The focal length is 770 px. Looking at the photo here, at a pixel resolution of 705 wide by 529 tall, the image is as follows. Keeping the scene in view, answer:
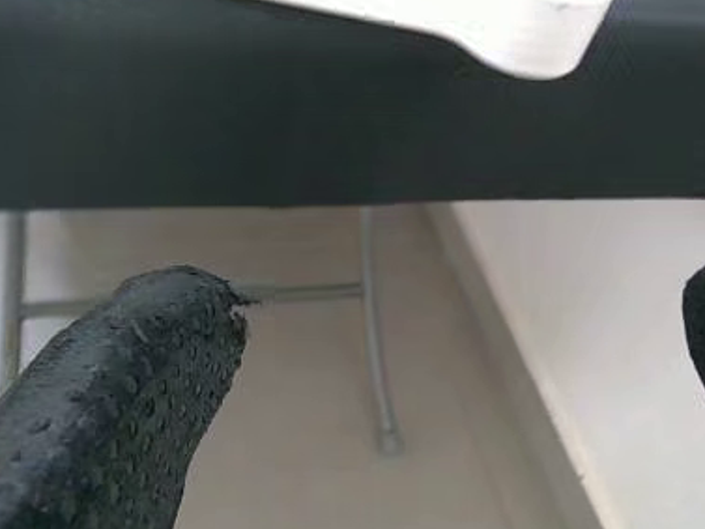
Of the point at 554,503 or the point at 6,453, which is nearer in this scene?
the point at 6,453

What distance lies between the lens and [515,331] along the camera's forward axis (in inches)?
40.46

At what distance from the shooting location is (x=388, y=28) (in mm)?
235

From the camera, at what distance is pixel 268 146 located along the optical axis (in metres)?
0.258

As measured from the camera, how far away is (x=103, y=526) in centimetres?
6.8

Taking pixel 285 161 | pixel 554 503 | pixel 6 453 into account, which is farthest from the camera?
pixel 554 503

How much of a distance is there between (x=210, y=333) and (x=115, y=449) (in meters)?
0.024

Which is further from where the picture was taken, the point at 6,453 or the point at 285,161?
the point at 285,161

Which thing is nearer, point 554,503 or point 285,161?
point 285,161

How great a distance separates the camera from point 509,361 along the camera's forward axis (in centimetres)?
101.5

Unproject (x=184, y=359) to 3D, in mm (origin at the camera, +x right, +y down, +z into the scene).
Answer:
(-18, 10, 83)

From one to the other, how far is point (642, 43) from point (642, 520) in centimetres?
68.7

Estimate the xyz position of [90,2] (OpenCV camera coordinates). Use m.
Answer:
(-0.075, -0.075, 0.221)

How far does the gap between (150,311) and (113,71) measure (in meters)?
0.169

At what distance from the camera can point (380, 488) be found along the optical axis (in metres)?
0.878

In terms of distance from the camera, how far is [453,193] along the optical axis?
0.290 m

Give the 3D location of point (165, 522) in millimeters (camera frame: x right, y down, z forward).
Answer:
(-19, 27, 82)

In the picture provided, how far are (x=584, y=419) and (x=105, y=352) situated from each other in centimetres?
89.8

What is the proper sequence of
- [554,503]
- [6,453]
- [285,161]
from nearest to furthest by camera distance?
[6,453]
[285,161]
[554,503]

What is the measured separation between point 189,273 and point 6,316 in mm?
911

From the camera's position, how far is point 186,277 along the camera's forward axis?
89 mm

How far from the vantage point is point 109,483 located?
68 mm
